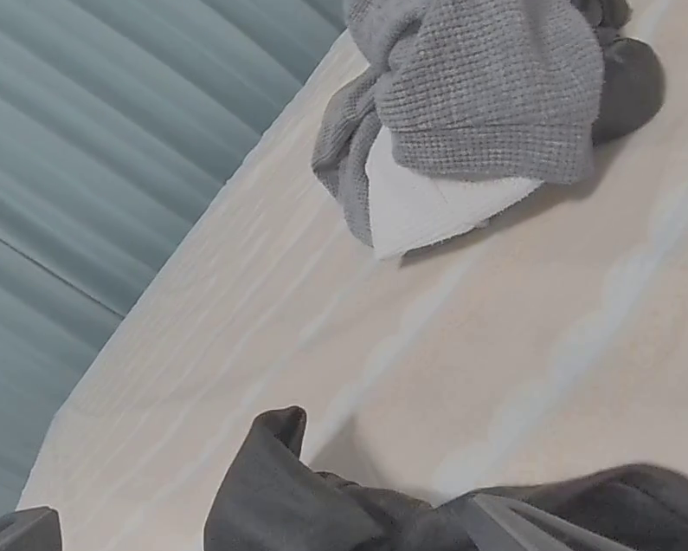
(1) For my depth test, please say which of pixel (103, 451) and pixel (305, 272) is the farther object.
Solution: pixel (103, 451)
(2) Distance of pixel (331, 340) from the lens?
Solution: 0.261 metres
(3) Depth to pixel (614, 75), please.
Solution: 0.162 metres
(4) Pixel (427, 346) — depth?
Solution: 0.199 metres
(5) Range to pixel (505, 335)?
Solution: 0.171 metres
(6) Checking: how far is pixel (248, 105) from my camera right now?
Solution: 1.335 metres
